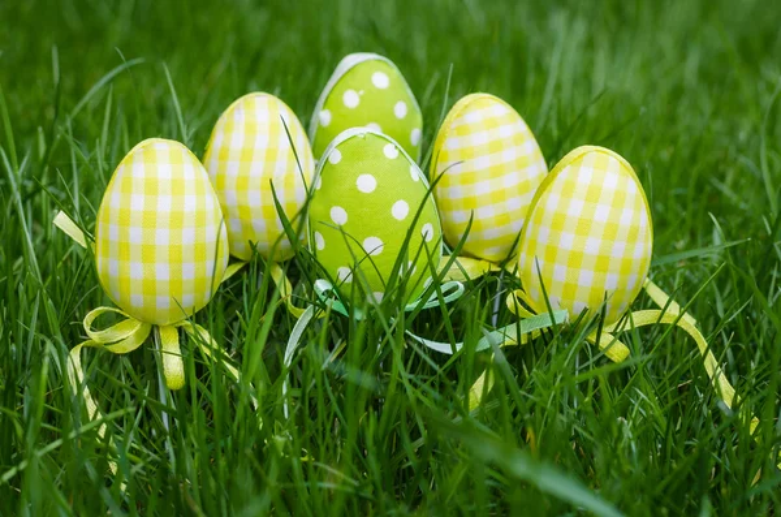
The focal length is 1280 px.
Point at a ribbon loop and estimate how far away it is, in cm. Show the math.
Position in the image: (117, 331)
Opposite edges: (83, 323), (146, 337)
Size in the image = √((146 − 83)² + (337 − 323)²) = 65 px
Real size ≈ 2.2 cm
Depth = focal length × real size ÷ size in the image = 1280 × 2.2 ÷ 65 = 43.3 cm
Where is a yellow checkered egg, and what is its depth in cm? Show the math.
Position in the image: (160, 235)
Opposite edges: (159, 139), (162, 324)
Size in the image = √((162 − 159)² + (324 − 139)²) = 185 px
Real size ≈ 6.1 cm
Depth = focal length × real size ÷ size in the image = 1280 × 6.1 ÷ 185 = 42.2 cm
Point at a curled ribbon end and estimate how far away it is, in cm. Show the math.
Position in the image: (172, 358)
Opposite edges: (168, 326), (176, 388)
Size in the image = √((176 − 168)² + (388 − 326)²) = 63 px
Real size ≈ 2.1 cm
Depth = focal length × real size ÷ size in the image = 1280 × 2.1 ÷ 63 = 42.7 cm
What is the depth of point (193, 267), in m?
0.423
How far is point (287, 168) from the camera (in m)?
0.467
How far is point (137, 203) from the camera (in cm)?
41.7
